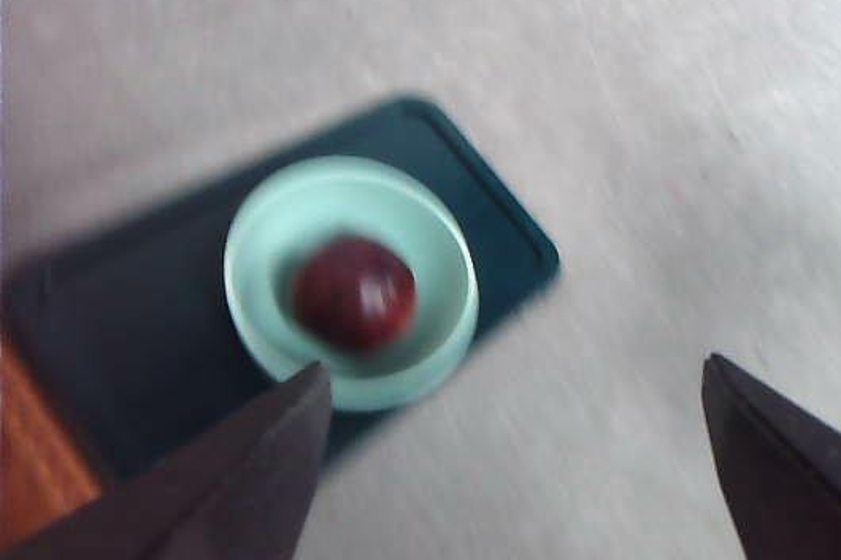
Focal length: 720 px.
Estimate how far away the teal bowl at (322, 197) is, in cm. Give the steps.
True span ≈ 12.9 cm
Edges: (232, 223), (470, 339)
Apparent span = sqrt((470 - 232)^2 + (339 - 223)^2) = 265 px
Distance = focal length * true span / apparent span = 720 * 12.9 / 265 = 35.0 cm
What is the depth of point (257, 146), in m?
0.43
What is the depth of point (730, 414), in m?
0.11
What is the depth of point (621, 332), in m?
0.47
